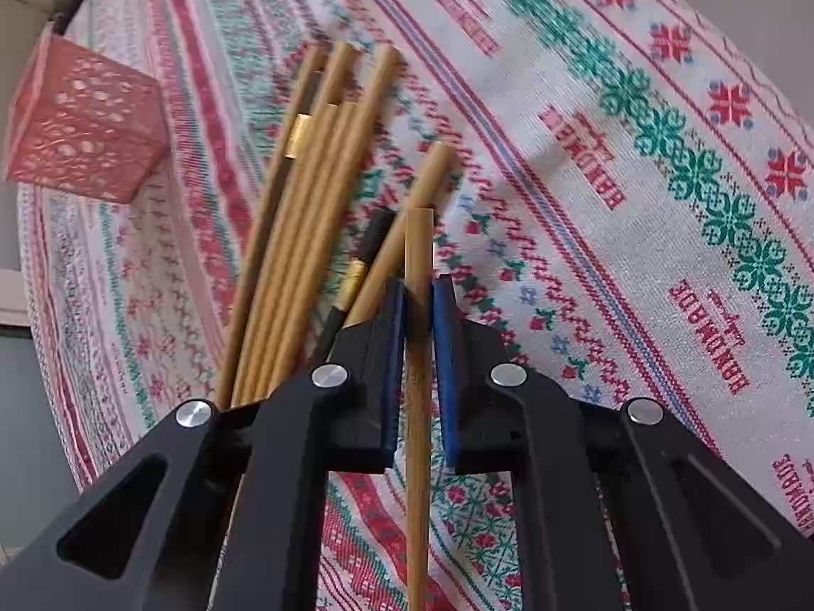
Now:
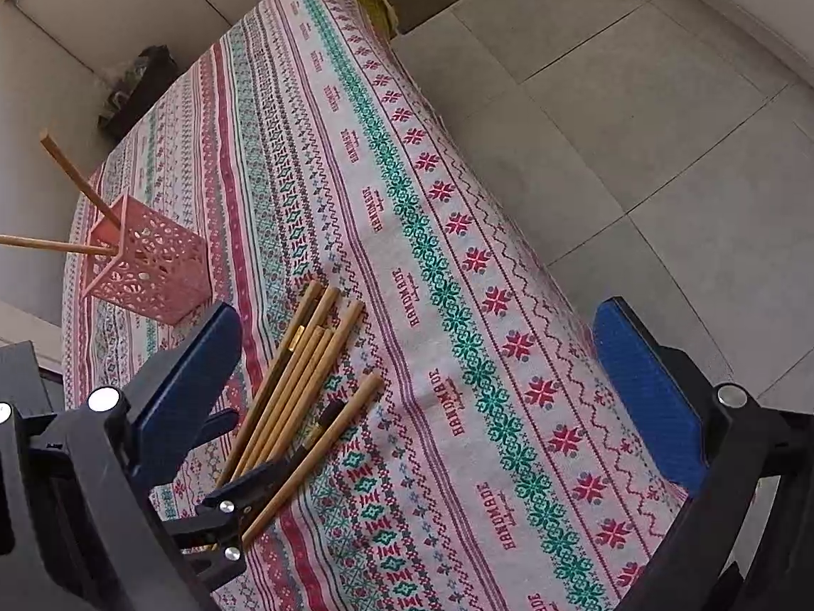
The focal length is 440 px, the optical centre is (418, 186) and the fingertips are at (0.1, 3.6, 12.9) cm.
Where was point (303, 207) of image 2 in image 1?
out of view
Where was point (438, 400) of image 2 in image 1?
[566, 155]
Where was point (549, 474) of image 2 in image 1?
[779, 235]
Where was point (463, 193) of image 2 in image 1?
out of view
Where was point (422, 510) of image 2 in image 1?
[579, 365]
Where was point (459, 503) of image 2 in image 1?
[646, 332]
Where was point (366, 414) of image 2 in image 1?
[440, 218]
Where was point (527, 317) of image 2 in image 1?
[667, 5]
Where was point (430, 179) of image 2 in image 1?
out of view
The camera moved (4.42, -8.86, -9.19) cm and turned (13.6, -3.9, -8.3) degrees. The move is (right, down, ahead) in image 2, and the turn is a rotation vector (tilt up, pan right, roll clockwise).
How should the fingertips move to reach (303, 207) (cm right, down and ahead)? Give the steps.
Same point in image 1: out of view, so can't triangulate
Depth by eye ≈ 34.6 cm
Right of the camera ≈ -9.2 cm
Down from the camera ≈ 1.7 cm
From the fingertips = (right, down, depth) - fingertips = (-9.2, 1.7, 34.6) - (0.1, 3.6, 12.9) = (-9.3, -1.9, 21.7) cm
Is that point where the fingertips would close? no
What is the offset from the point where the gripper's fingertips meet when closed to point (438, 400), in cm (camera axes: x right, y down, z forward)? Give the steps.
Same point in image 1: (566, 155)
Lens distortion: noticeable, but triangulation still works here
Without the rotation = (566, 155) rotated by (-13.6, 3.9, 8.3) degrees = (598, 286)
Shift in x = 598 - 438 = 160 px
Pixels from centre = 598 - 418 = 180 px
Depth = (focal length * move right - pixels from centre * move ahead) / shift = (440 * 4.42 - 180 * (-9.19)) / 160 = (1944.8 - (-1654.2)) / 160 = 3599 / 160 = 22.5 cm
Right of the camera ≈ 1.1 cm
Down from the camera ≈ 12.0 cm
From the fingertips = (right, down, depth) - fingertips = (1.1, 12.0, 22.5) - (0.1, 3.6, 12.9) = (1.0, 8.4, 9.6) cm
Is that point where the fingertips would close? no
